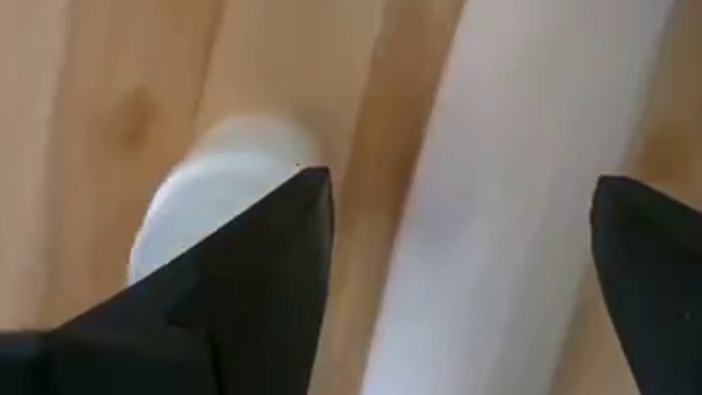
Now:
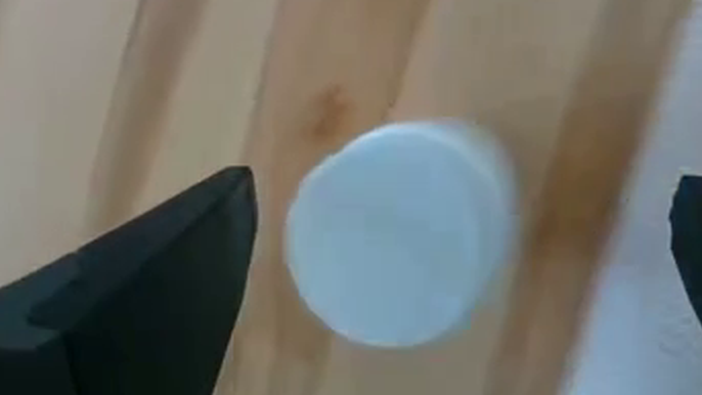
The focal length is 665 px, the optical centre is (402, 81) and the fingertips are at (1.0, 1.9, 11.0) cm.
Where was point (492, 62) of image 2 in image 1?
[292, 57]
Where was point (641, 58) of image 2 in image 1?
[426, 50]
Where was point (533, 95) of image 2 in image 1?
[332, 83]
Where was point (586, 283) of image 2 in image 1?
[389, 245]
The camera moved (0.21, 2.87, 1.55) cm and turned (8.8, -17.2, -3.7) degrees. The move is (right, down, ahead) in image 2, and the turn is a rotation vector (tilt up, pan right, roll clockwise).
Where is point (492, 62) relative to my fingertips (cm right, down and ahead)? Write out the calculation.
In image 1: (292, 57)
Lens distortion: small
Corrected for the turn = (292, 57) rotated by (-8.8, 17.2, 3.7) degrees = (492, 160)
Disparity in y = 160 - 62 = 98 px
Pixels from centre = 160 - 81 = 79 px
Depth = (focal length * move down - pixels from centre * move ahead) / disparity = (665 * 2.87 - 79 * 1.55) / 98 = (1908.55 - 122.45) / 98 = 1786.1 / 98 = 18.2 cm
Right of the camera = (x - centre x) * depth / focal length = (492 - 402) * 18.2 / 665 = 2.5 cm
Down from the camera = (y - centre y) * depth / focal length = (62 - 81) * 18.2 / 665 = -0.5 cm
Offset = (right, down, depth) - fingertips = (2.5, -0.5, 18.2) - (1.0, 1.9, 11.0) = (1.5, -2.4, 7.2) cm
If I closed now, would that point be between the fingertips? no
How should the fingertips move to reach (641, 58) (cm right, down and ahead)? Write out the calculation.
In image 1: (426, 50)
Lens distortion: small
Corrected for the turn = (426, 50) rotated by (-8.8, 17.2, 3.7) degrees = (634, 163)
Disparity in y = 163 - 58 = 105 px
Pixels from centre = 163 - 81 = 82 px
Depth = (focal length * move down - pixels from centre * move ahead) / disparity = (665 * 2.87 - 82 * 1.55) / 105 = (1908.55 - 127.1) / 105 = 1781.45 / 105 = 17.0 cm
Right of the camera = (x - centre x) * depth / focal length = (641 - 402) * 17.0 / 665 = 6.1 cm
Down from the camera = (y - centre y) * depth / focal length = (58 - 81) * 17.0 / 665 = -0.6 cm
Offset = (right, down, depth) - fingertips = (6.1, -0.6, 17.0) - (1.0, 1.9, 11.0) = (5.1, -2.5, 6.0) cm
If I closed now, would that point be between the fingertips? no
